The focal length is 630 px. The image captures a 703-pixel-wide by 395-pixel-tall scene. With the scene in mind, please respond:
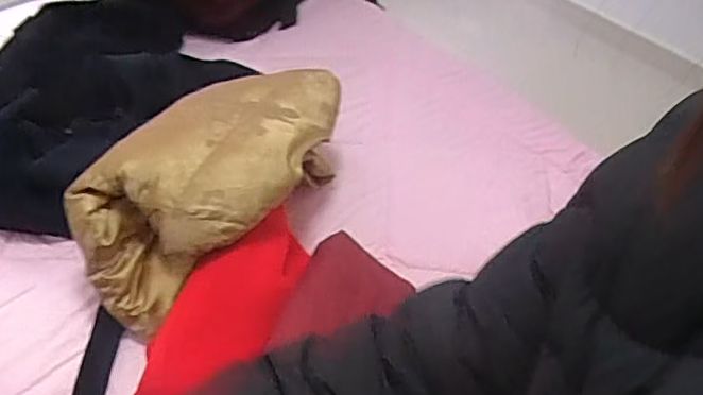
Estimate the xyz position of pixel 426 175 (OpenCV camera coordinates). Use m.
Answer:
(0.145, -0.042, 1.219)

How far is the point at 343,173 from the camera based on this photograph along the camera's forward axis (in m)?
1.220

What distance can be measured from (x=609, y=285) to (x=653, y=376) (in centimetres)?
4.0

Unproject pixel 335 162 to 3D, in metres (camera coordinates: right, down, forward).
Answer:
(-0.032, -0.067, 1.215)

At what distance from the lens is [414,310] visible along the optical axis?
42.3 cm

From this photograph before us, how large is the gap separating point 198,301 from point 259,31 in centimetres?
94.9

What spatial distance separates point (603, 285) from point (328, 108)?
0.859 meters

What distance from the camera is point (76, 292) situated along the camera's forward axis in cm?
104.8

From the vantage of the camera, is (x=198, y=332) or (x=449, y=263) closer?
(x=198, y=332)

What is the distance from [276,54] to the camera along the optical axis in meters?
1.472

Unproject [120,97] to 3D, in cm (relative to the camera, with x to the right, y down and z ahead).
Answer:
(-52.4, -22.8, 142.4)

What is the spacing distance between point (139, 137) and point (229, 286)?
273 mm

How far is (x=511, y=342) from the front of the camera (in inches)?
13.00

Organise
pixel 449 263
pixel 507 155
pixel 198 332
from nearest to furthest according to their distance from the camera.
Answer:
pixel 198 332, pixel 449 263, pixel 507 155

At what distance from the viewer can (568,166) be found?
128.4cm

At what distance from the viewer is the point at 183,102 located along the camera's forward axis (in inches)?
42.39

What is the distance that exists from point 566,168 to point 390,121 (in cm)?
38.8

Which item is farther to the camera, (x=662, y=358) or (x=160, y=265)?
(x=160, y=265)

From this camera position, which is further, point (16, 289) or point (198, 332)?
point (16, 289)

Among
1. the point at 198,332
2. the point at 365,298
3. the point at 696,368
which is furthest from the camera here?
the point at 365,298

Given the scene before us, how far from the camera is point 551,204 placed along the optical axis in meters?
1.244

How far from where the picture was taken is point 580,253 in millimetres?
291

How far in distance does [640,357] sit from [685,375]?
0.018 meters
